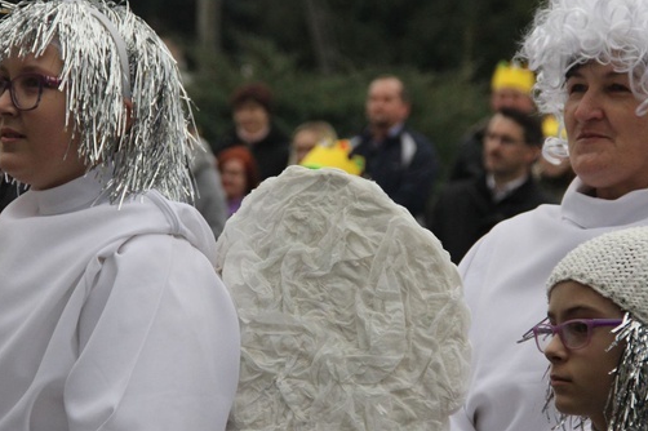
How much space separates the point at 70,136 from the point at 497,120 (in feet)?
29.5

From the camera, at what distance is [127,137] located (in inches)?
255

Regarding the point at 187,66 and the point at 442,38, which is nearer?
the point at 187,66

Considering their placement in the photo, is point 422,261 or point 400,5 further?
point 400,5

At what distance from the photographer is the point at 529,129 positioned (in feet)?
49.5

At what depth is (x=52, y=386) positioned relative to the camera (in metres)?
6.03

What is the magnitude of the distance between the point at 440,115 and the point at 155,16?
29443 mm

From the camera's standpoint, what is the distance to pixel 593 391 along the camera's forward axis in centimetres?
595

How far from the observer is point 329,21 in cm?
5025

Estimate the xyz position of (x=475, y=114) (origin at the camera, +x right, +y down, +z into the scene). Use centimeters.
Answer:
(172, -115, 3386)

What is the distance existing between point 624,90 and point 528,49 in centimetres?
61

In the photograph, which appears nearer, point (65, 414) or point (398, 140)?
point (65, 414)

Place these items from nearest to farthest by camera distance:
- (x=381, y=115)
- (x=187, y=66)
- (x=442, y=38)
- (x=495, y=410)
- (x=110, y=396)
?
(x=110, y=396)
(x=495, y=410)
(x=381, y=115)
(x=187, y=66)
(x=442, y=38)

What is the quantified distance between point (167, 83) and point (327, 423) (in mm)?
842

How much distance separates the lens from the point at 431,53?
49839 millimetres

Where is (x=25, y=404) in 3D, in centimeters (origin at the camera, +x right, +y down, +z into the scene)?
(-60, 38, 602)

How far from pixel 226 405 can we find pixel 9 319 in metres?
0.50

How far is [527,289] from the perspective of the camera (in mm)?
7488

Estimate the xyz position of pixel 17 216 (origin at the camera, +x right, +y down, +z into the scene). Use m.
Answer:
(-0.68, 0.00, 6.60)

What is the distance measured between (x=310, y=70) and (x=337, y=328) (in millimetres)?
42400

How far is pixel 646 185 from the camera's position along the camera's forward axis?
742cm

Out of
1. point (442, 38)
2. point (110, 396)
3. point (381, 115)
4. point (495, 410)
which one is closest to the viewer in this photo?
point (110, 396)

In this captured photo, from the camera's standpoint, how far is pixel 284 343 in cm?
638
